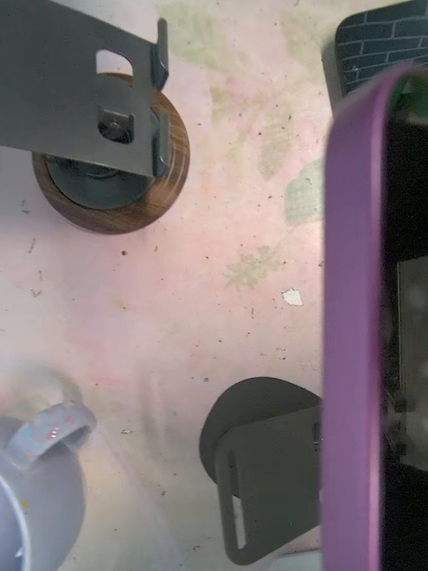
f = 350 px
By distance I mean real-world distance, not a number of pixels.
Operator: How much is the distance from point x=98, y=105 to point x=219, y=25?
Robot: 0.106 metres.
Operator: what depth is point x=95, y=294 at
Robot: 0.252 metres.
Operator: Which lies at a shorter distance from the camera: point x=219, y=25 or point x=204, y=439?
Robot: Point x=204, y=439.
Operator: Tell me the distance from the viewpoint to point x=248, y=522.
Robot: 0.121 metres.
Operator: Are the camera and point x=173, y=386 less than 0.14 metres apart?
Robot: No.
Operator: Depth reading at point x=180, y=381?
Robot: 0.228 metres.
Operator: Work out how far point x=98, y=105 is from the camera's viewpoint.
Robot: 0.197 metres.
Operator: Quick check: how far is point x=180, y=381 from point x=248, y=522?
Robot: 0.115 metres.
